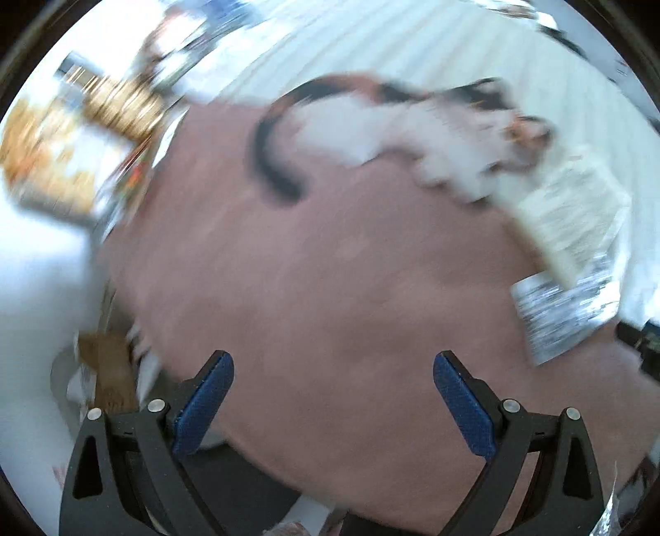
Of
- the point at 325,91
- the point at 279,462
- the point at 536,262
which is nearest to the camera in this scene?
the point at 536,262

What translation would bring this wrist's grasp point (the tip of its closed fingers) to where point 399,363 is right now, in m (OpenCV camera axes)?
(0.052, 0.030, 0.054)

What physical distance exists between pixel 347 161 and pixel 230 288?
0.528 ft

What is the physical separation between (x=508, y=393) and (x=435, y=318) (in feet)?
0.31

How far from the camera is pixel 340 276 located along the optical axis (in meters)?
0.20

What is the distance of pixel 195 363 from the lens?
23.5 centimetres

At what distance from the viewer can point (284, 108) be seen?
0.808ft

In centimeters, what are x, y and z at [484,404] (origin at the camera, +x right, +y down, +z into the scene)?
(5.2, 4.3, 6.9)

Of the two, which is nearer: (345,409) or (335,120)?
(345,409)

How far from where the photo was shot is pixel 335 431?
7.47 inches

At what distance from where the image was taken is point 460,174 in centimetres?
18.6

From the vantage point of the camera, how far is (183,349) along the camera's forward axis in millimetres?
241

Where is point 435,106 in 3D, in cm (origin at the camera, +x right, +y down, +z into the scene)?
(10.4, -17.5, 20.1)

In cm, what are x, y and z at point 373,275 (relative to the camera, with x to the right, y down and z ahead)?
(3.2, -0.3, 19.8)

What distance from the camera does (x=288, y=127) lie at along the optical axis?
0.787 feet

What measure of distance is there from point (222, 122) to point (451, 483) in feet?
1.58

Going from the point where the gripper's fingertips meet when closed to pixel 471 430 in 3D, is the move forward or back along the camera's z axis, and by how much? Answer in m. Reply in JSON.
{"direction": "back", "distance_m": 0.060}

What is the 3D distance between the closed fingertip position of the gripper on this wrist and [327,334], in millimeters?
72

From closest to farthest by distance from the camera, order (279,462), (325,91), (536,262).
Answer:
1. (536,262)
2. (279,462)
3. (325,91)

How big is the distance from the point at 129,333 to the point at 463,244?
2.573 feet

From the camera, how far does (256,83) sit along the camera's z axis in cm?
26.9

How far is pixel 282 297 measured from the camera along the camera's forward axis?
0.22m

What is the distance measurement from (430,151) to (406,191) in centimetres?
4.9

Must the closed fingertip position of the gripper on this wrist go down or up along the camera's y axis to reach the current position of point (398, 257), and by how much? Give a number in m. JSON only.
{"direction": "up", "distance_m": 0.052}

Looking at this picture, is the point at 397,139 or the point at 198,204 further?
the point at 198,204

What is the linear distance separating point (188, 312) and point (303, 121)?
23.9 cm
